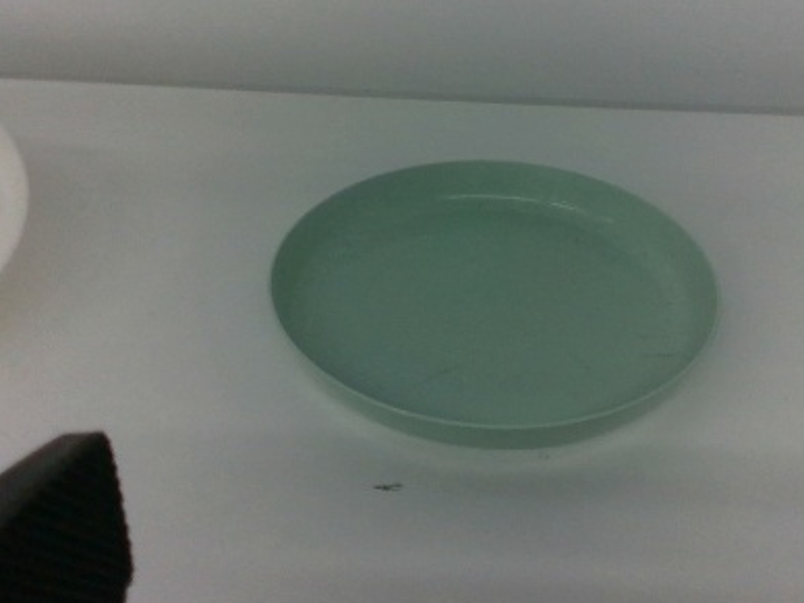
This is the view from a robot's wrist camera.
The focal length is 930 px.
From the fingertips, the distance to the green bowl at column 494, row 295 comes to 29.9 centimeters.
